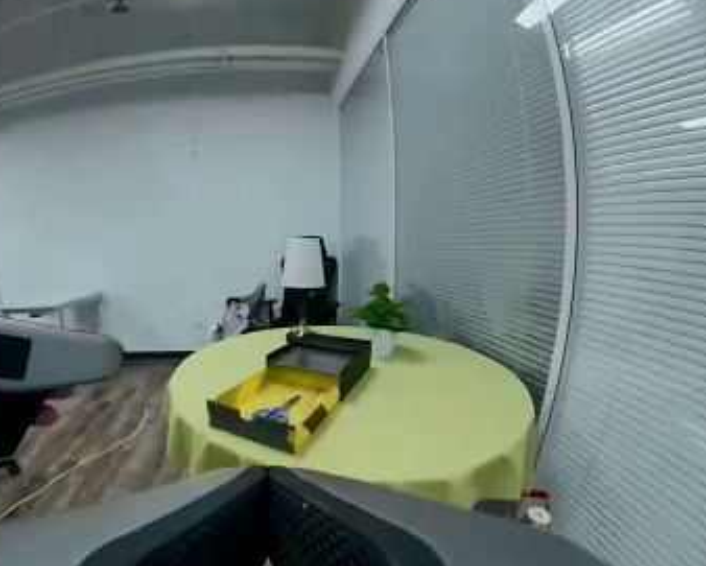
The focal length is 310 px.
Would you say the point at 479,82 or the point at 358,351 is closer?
the point at 358,351

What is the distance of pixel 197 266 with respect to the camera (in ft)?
8.885

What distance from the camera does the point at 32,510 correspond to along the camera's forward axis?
2.269ft

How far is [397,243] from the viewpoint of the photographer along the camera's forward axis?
180.3cm

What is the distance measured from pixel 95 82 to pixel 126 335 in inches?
95.60

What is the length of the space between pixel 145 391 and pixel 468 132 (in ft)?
8.401

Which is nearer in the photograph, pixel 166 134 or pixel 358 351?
pixel 358 351

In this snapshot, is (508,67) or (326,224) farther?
(326,224)

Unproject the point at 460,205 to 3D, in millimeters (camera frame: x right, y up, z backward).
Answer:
(430, 304, -1266)

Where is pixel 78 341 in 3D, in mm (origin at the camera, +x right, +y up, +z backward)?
(-130, -27, -113)

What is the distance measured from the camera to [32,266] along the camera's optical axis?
215.2cm

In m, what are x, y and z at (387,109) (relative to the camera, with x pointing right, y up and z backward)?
(0.238, 1.030, -1.822)

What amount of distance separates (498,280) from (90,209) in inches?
129.66

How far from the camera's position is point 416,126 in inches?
60.36

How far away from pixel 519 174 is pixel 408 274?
32.29 inches

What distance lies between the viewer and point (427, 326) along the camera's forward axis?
151.8 cm

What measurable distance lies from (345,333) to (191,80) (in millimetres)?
2948

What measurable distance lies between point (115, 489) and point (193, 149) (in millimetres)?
2804

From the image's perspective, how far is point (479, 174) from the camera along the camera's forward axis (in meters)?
1.147

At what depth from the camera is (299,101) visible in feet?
9.450

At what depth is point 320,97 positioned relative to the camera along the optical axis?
293.9 cm

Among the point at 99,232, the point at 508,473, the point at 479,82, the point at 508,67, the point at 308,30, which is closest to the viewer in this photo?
the point at 508,473

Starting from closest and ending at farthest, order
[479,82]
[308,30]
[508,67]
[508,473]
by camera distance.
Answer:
[508,473] → [508,67] → [479,82] → [308,30]
